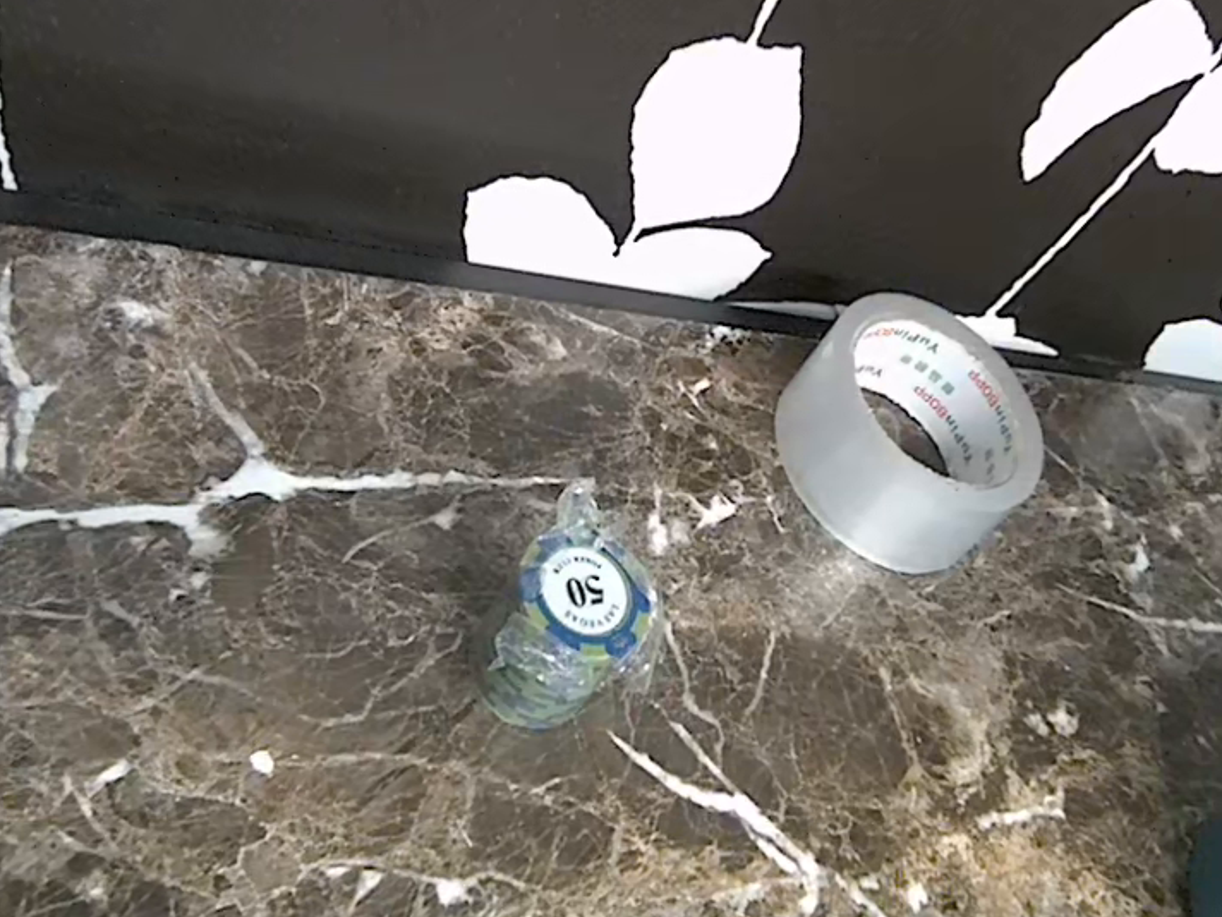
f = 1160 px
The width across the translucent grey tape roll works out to 3.7 inches.
